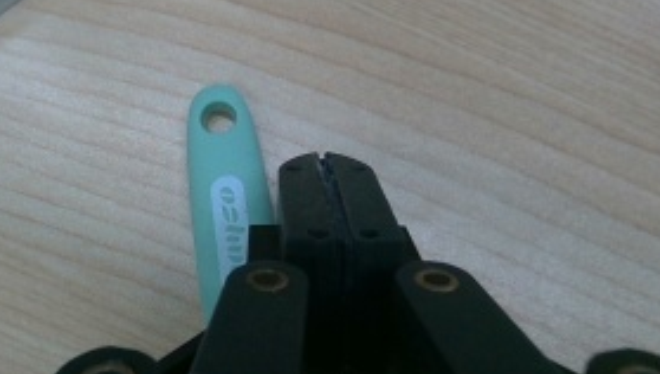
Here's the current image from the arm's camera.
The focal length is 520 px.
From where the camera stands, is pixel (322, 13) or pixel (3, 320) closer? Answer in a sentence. It's pixel (3, 320).
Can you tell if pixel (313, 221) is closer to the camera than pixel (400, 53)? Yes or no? Yes
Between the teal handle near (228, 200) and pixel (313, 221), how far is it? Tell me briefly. Just about 3.5 centimetres.
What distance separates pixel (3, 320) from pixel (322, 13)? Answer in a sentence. My estimate is 10.2 centimetres.
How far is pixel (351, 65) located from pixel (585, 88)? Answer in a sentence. My estimate is 5.7 centimetres.
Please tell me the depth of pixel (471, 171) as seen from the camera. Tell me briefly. Looks like 12.2 centimetres.
